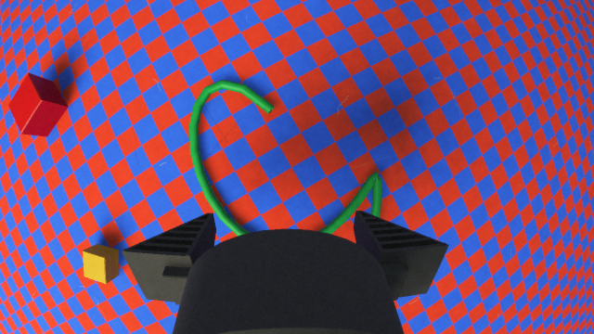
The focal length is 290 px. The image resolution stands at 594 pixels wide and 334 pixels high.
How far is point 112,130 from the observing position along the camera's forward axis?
7.36 inches

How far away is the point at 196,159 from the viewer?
184mm

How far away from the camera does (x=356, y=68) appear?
0.641 ft

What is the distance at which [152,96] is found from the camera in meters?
0.188

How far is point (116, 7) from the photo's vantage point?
7.30 inches

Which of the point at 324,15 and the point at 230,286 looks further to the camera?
the point at 324,15

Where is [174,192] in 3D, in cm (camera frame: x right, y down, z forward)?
(-8.6, 1.8, 19.0)

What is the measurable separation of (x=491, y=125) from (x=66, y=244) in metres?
0.368

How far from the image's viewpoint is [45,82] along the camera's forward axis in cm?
16.8

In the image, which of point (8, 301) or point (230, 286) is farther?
point (8, 301)

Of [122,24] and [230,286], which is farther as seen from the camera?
[122,24]

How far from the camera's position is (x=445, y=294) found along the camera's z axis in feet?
0.658

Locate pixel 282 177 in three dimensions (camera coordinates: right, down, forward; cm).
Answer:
(-1.0, 0.7, 19.3)

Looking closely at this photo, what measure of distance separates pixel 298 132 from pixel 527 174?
208mm

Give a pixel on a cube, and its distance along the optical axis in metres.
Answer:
(37, 106), 0.150 metres

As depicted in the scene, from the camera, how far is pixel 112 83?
18.7 centimetres

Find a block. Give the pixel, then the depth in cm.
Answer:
(100, 263), 16.6 cm

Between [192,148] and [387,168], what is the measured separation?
5.26 inches

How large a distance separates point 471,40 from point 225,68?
20.3 centimetres
